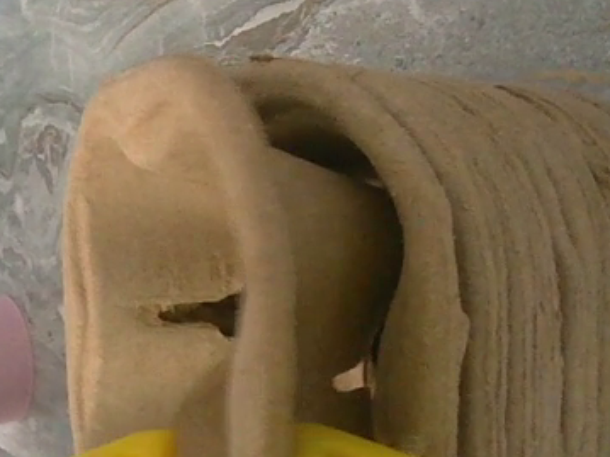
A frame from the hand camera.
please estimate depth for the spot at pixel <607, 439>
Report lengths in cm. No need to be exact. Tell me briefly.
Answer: The range from the camera to the spot at pixel <607, 439> is 15 centimetres.
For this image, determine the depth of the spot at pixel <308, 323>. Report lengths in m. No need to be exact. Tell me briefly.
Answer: The spot at pixel <308, 323> lies at roughly 0.10 metres from the camera.
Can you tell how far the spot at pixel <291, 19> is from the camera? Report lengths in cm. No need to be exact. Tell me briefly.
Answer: The spot at pixel <291, 19> sits 30 centimetres from the camera.
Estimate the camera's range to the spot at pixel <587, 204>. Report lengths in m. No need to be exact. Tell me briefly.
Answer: The spot at pixel <587, 204> has a depth from the camera of 0.14 metres.
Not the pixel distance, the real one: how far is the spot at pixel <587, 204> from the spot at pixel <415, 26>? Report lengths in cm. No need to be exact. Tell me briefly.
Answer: Going straight from the spot at pixel <587, 204> to the spot at pixel <415, 26> covers 14 centimetres.
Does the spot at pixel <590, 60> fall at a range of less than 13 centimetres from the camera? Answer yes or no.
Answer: No
